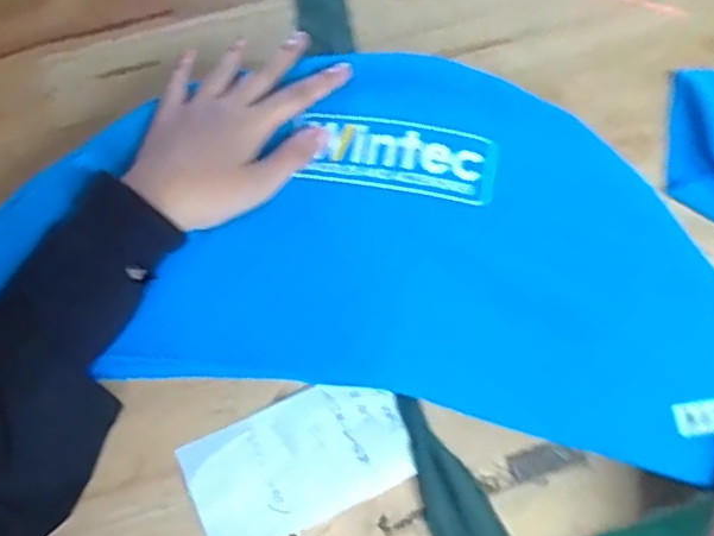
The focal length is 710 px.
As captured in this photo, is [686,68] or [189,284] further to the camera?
[686,68]

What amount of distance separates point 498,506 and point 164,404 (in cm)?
21.9

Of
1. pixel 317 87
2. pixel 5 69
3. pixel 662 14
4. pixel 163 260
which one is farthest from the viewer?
pixel 662 14

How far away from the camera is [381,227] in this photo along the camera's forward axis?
448 millimetres

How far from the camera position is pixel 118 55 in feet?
1.880

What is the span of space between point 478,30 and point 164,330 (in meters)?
0.376

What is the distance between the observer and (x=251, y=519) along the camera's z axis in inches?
16.77

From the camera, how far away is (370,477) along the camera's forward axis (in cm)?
43.6

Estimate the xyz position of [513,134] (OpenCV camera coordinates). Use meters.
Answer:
(0.097, -0.083, 0.450)

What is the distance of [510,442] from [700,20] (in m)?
0.407

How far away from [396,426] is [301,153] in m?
0.183

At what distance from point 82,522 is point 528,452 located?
280 millimetres

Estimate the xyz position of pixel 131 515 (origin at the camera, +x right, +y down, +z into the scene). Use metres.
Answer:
(-0.139, 0.152, 0.424)

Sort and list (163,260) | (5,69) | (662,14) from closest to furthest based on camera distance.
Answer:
(163,260) → (5,69) → (662,14)

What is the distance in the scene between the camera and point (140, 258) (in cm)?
40.6

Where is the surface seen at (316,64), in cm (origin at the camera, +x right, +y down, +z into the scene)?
(-2.9, -14.0, 49.0)

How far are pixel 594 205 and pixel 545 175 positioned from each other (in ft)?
0.112

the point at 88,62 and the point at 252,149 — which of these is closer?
the point at 252,149

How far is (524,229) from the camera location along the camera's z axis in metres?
0.443

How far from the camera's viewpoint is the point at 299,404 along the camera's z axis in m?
0.459

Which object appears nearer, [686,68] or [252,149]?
[252,149]

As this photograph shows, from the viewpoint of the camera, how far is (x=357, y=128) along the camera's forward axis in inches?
18.18

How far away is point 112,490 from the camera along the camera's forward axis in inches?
16.95
